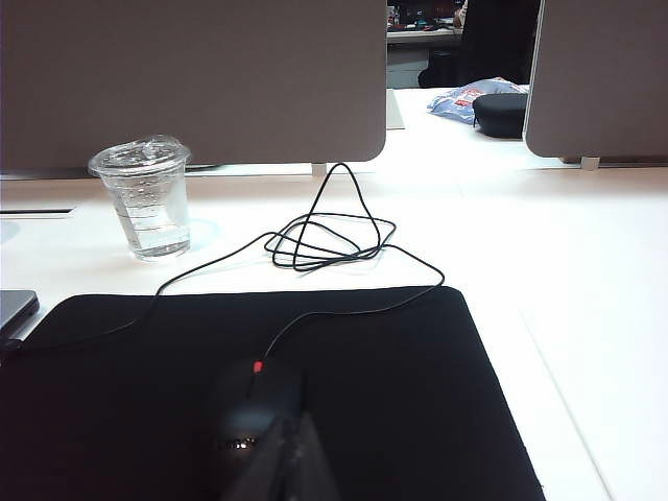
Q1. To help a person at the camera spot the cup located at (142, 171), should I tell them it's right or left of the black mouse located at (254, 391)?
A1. Left

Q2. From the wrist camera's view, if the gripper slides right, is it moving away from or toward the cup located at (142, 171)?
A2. Away from

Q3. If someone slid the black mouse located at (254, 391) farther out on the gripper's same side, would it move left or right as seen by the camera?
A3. Left

